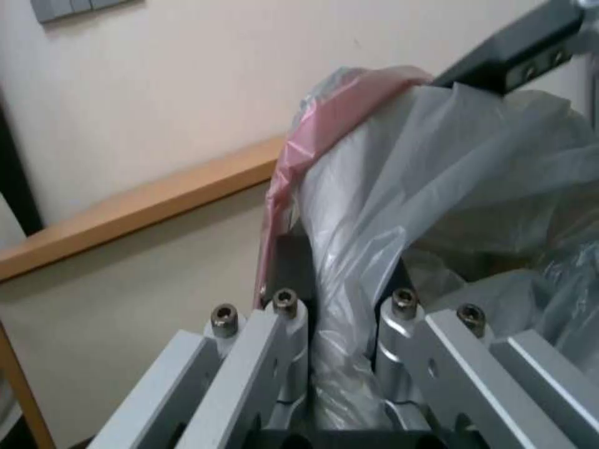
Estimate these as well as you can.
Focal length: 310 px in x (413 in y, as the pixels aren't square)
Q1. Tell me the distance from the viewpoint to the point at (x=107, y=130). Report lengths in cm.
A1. roughly 56.6 cm

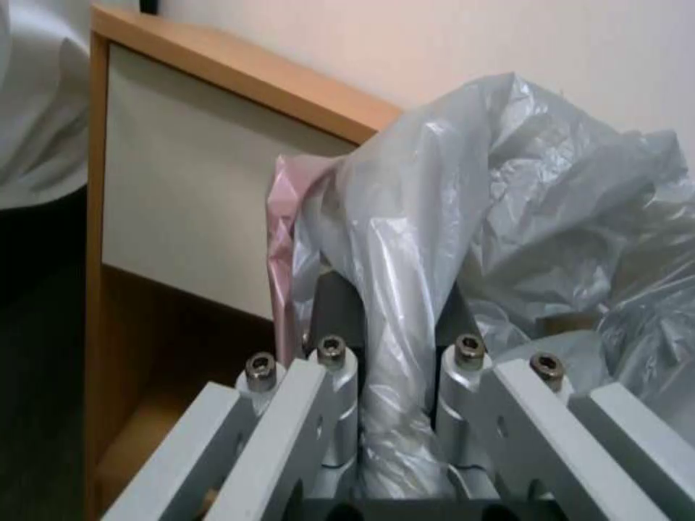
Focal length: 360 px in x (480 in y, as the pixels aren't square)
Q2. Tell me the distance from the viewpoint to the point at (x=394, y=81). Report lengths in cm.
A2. roughly 58.6 cm

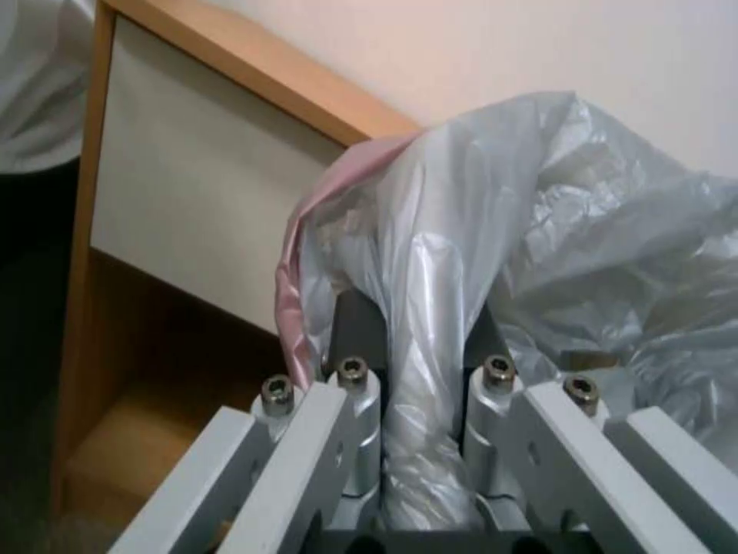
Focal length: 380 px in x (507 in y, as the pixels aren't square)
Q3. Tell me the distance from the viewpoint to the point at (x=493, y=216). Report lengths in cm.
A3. roughly 11.8 cm

